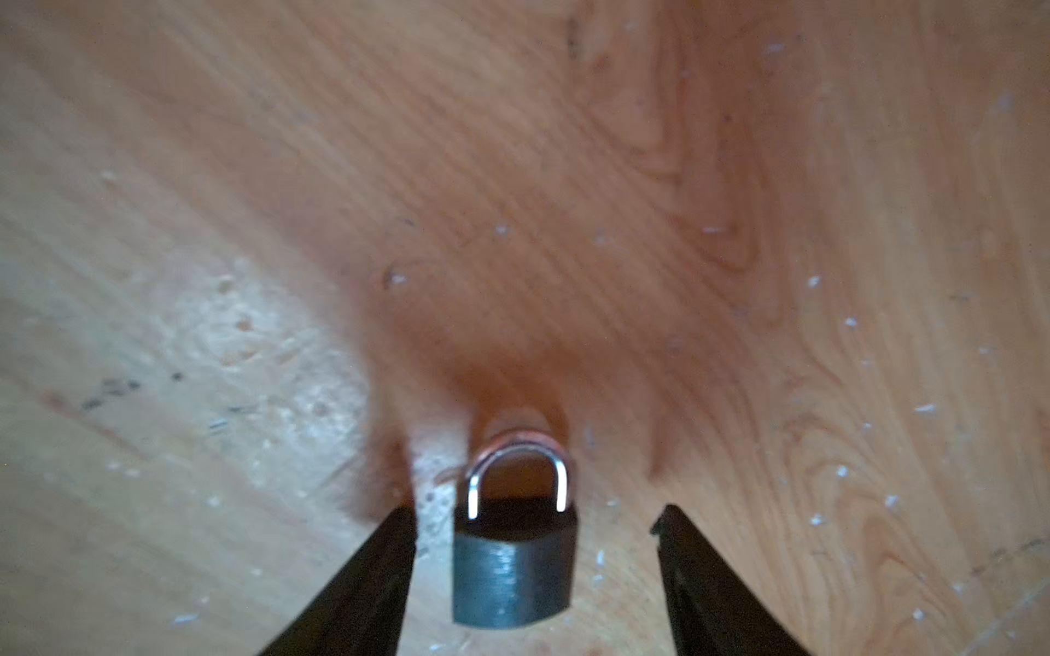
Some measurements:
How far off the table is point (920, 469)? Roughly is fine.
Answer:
roughly 0 centimetres
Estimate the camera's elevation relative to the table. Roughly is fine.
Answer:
roughly 8 centimetres
